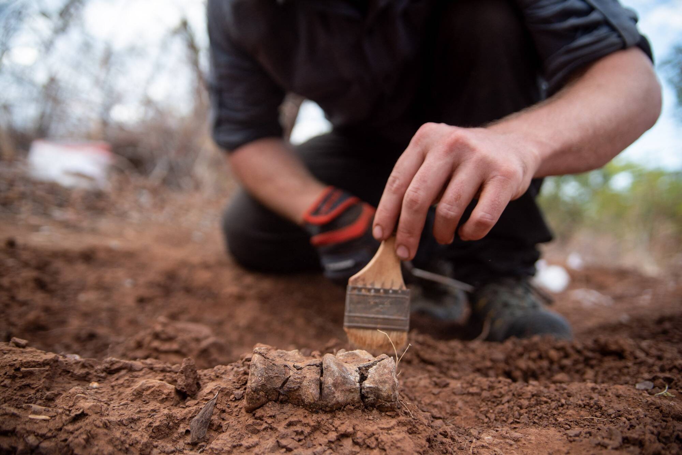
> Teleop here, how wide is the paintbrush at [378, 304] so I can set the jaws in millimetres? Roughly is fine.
58 mm
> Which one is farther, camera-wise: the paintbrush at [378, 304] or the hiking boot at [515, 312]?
The hiking boot
